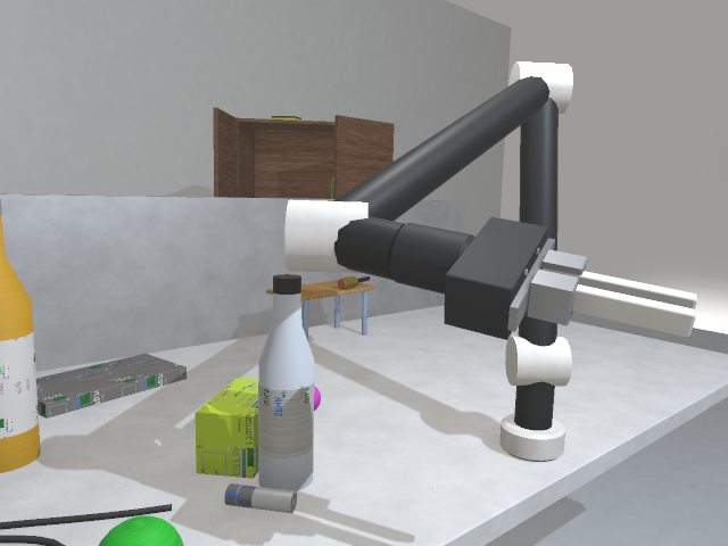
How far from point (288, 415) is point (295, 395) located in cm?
2.3

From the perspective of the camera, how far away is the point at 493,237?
1.473ft

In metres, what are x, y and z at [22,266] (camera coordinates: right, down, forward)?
(-0.588, -0.011, 1.050)

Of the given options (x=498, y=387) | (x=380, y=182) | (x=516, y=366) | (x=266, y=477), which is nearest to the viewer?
(x=380, y=182)

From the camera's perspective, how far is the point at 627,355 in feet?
3.88

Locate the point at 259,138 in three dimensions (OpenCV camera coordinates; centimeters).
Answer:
(-42.7, -55.7, 245.3)

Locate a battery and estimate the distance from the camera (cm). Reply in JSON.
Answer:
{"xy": [261, 498], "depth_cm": 59.5}

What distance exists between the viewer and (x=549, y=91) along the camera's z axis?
720 mm

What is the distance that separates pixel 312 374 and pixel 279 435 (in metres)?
0.07

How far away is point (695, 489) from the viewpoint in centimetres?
198.5

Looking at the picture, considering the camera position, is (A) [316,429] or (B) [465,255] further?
(A) [316,429]

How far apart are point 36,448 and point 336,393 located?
0.41 m

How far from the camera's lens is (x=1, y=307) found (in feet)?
2.15

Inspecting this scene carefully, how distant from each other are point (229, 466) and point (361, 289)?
0.65 meters

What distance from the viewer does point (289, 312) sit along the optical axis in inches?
24.49

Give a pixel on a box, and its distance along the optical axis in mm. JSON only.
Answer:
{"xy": [104, 382], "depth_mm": 914}

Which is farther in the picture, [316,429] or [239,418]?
[316,429]

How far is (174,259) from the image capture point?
1217 mm

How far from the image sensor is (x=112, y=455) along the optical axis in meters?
0.72
